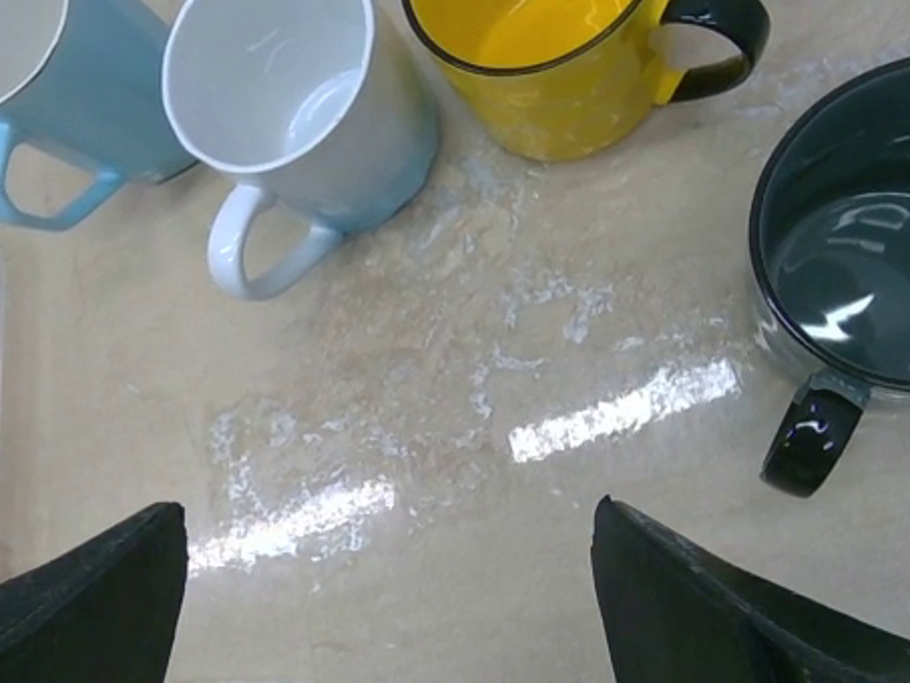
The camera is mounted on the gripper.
[request] After turning the image a quarter turn counterclockwise, would the dark handle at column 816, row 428 sit above or below the light blue mug?
(A) below (B) above
[reply] (B)
[request] If every pixel's x is replaced by image width minus x, does the light blue mug then sit to the right or left of the dark handle?
(A) right (B) left
[reply] (A)
